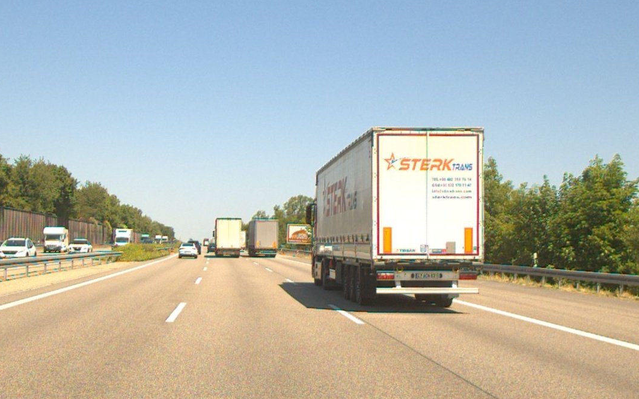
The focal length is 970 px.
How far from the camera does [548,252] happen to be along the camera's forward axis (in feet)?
157

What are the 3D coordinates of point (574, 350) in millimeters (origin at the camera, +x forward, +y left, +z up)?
(14682, -3804, -2147)

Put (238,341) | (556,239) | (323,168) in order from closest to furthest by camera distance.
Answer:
(238,341) < (323,168) < (556,239)

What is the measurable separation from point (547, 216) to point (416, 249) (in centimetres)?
2931

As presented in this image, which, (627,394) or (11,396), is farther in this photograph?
(627,394)

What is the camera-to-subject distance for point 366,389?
10277 mm

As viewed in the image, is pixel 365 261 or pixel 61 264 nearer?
pixel 365 261

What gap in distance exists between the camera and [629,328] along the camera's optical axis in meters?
19.0

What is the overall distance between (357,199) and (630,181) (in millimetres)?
28806

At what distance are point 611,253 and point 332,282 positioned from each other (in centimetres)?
1879

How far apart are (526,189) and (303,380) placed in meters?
43.8

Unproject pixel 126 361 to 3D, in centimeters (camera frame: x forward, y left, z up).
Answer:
(1208, 244, -195)

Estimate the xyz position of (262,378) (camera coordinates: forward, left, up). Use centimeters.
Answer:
(1094, 65, -194)

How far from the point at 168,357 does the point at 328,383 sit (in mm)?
2699

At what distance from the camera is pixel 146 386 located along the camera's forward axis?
398 inches

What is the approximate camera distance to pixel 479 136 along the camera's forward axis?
70.1 ft

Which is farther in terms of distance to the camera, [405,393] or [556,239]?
[556,239]

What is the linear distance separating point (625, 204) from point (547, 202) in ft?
12.7

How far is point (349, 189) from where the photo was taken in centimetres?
2666

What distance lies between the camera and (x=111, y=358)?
12.4 m

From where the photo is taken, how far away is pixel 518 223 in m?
53.4

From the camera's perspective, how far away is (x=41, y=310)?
20755 mm

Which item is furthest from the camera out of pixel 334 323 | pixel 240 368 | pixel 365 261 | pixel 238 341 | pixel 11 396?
pixel 365 261
